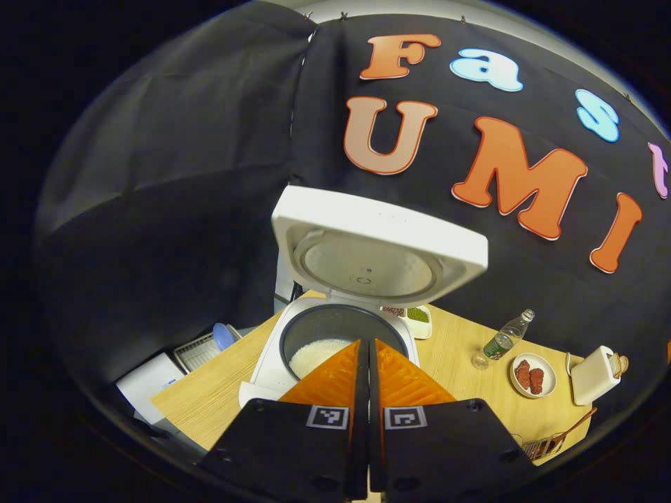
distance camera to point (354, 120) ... 672 mm
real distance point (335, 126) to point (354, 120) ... 92 mm
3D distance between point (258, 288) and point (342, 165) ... 853 mm
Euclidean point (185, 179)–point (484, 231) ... 867 mm
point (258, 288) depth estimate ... 1191 mm
